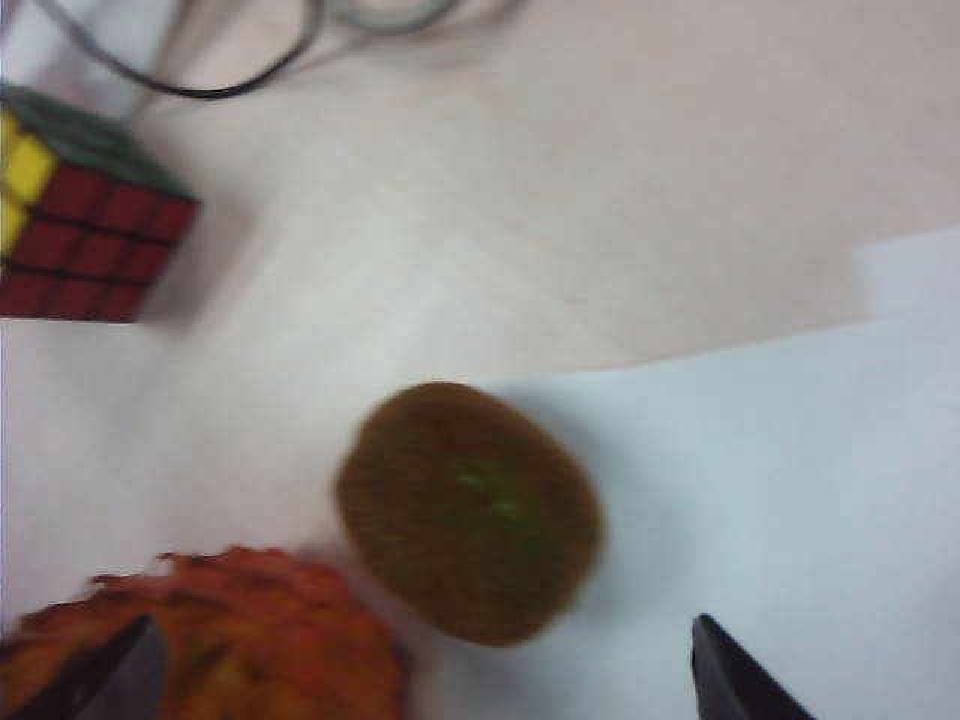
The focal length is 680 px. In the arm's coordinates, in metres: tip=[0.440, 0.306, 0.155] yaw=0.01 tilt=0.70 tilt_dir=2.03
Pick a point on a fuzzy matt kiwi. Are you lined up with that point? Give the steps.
Fuzzy matt kiwi: at (471, 510)
Going straight down, the gripper lands at: (553, 539)
Gap right in the picture ≈ -0.018 m
Gap up in the picture ≈ 0.005 m
Picture right, in the arm's axes = (cos(yaw), sin(yaw)) = (cos(0.01), sin(0.01)) = (1.000, 0.010)
Picture up, in the arm's axes = (-sin(yaw), cos(yaw)) = (-0.010, 1.000)
Move = gap right * picture right + gap up * picture up = -0.018 * (1.000, 0.010) + 0.005 * (-0.010, 1.000) = (-0.018, 0.005) m
Goal = tip + move = (0.440, 0.306) + (-0.018, 0.005) = (0.422, 0.311) m
Length of the move = sqrt((-0.018)^2 + 0.005^2) = 0.019 m
Lined up (within 0.02 m)? 0.019 < 0.02, so yes
